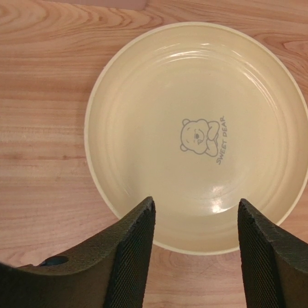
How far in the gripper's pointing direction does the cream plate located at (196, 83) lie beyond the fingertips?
0.158m forward.
